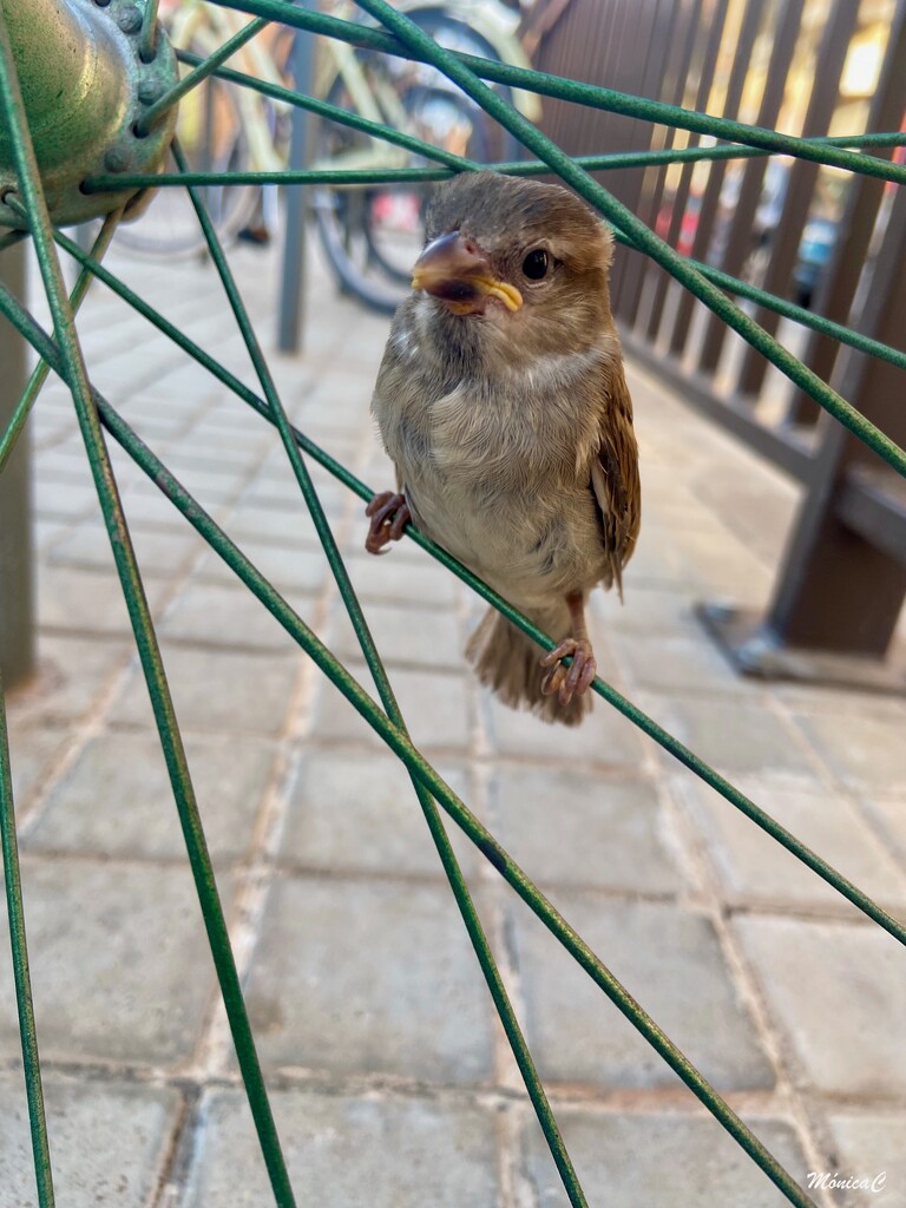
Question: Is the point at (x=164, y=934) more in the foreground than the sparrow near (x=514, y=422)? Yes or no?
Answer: No

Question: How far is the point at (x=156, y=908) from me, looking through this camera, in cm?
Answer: Maybe 33.7 cm.

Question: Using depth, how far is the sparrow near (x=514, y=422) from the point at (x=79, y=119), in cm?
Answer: Best guess: 10.0 cm.

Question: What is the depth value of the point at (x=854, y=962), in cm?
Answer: The camera is 35.4 cm from the point at (x=854, y=962).

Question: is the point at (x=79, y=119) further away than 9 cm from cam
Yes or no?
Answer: Yes

